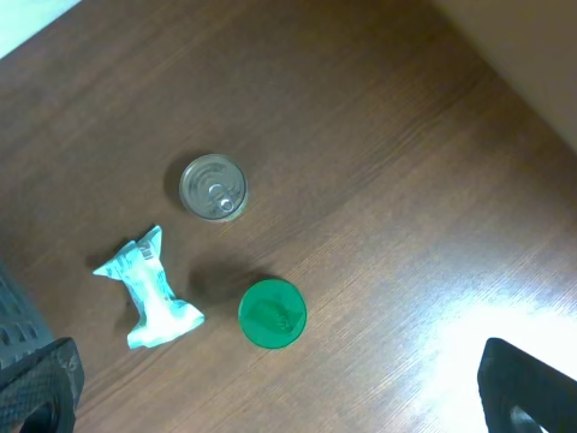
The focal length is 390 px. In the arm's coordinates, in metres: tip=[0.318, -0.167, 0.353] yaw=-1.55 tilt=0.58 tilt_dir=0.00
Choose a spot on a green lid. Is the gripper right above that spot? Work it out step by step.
Green lid: pixel (271, 310)
Where the gripper would land: (279, 297)
Error right in the picture ≈ -0.008 m
Error up in the picture ≈ -0.012 m
Picture right, in the arm's axes = (cos(yaw), sin(yaw)) = (cos(-1.55), sin(-1.55)) = (0.021, -1.000)
Picture up, in the arm's axes = (-sin(yaw), cos(yaw)) = (1.000, 0.021)
Move = error right * picture right + error up * picture up = -0.008 * (0.021, -1.000) + (-0.012) * (1.000, 0.021) = (-0.012, 0.008) m
Goal = tip + move = (0.318, -0.167) + (-0.012, 0.008) = (0.306, -0.159) m
Distance to move = sqrt((-0.012)^2 + 0.008^2) = 0.014 m
Lined up (within 0.02 m)? 0.014 < 0.02, so yes
